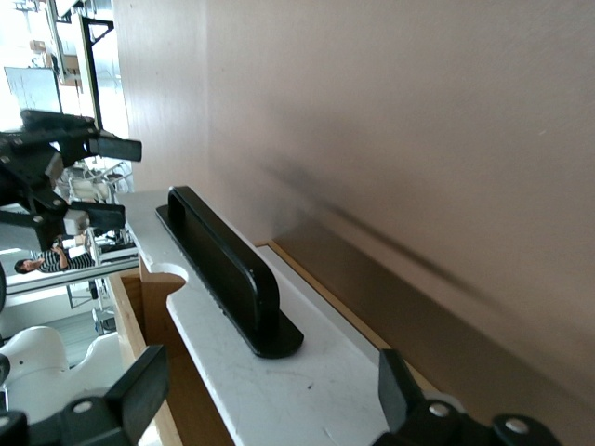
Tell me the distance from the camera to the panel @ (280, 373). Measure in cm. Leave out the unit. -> 17.3
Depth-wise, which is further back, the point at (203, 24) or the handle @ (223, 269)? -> point at (203, 24)
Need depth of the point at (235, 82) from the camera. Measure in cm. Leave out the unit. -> 50.4
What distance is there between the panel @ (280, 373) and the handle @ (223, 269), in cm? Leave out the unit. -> 8.8
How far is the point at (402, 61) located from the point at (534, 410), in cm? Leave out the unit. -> 25.7
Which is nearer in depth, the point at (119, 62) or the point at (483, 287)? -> point at (483, 287)
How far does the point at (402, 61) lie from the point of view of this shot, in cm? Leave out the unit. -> 26.8
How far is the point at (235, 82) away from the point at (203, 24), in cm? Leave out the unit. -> 14.4
